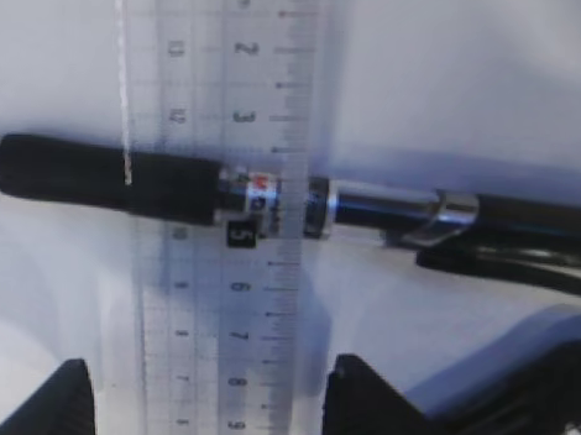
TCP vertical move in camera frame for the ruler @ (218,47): up
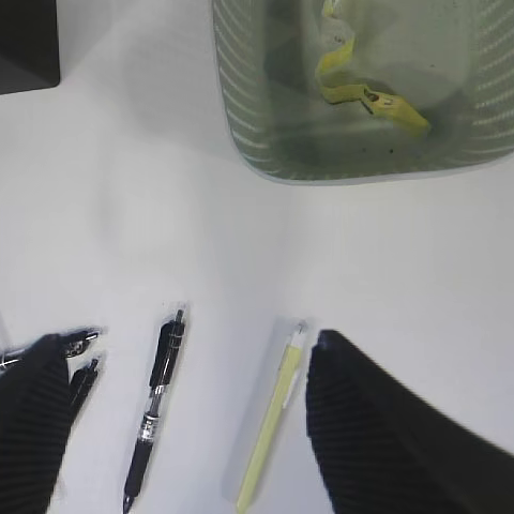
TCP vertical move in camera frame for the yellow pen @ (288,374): down
